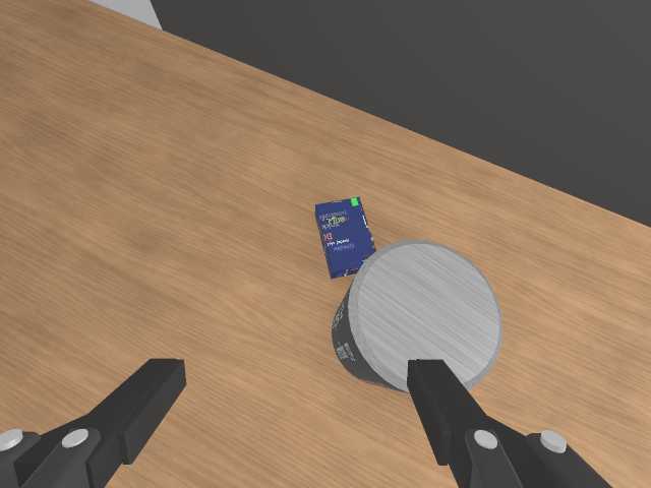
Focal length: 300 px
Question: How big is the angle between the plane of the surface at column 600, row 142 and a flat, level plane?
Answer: Roughly 90°

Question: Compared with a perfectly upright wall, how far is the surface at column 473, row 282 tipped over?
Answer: Roughly 90°

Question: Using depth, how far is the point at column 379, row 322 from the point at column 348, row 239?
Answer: Roughly 4.7 in

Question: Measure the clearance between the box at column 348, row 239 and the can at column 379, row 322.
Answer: Roughly 0.6 in

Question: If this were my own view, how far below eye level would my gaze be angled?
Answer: Roughly 67°

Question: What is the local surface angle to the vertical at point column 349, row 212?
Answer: Roughly 90°

